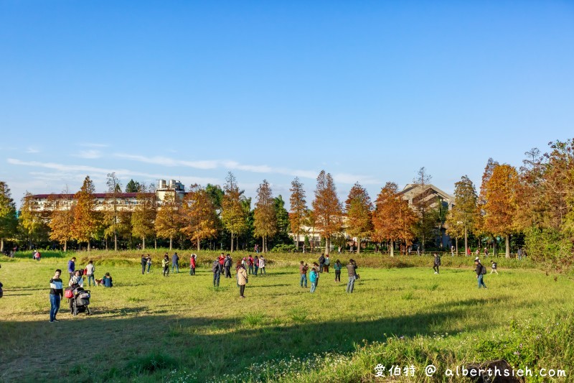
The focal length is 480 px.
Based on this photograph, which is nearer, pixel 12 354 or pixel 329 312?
pixel 12 354

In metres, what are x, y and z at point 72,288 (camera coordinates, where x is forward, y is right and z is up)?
(17.55, -7.87, -3.55)

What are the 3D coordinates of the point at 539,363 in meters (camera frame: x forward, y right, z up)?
(6.86, 3.61, -2.46)

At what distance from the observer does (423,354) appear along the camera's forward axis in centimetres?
702

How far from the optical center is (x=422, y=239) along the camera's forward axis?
65.9 meters

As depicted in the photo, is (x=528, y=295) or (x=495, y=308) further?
(x=528, y=295)

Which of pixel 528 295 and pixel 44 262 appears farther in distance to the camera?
pixel 44 262

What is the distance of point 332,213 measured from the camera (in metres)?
65.9

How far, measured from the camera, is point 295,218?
232 ft

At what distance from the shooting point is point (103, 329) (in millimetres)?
14703

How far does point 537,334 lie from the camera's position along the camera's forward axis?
771 centimetres

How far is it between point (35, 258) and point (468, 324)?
52.9 m

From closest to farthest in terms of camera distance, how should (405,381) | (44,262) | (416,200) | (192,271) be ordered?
(405,381) < (192,271) < (44,262) < (416,200)

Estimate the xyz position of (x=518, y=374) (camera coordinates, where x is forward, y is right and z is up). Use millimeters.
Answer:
(6617, 3195, -2516)

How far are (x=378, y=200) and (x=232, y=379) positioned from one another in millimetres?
59554

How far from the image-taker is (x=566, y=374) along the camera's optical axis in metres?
6.71

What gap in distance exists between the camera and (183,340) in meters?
12.7

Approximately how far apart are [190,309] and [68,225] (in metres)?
58.9

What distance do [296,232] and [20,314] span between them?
2177 inches

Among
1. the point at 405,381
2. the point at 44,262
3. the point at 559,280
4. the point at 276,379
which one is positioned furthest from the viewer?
the point at 44,262

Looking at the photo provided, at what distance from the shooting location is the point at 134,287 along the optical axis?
2670 centimetres

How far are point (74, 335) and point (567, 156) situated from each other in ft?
103

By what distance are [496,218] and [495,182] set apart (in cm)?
478
